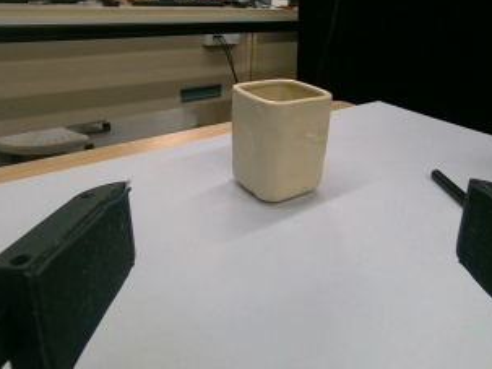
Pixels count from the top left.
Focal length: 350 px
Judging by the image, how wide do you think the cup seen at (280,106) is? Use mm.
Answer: Something like 95 mm.
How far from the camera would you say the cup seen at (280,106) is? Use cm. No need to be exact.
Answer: It's 31 cm away.
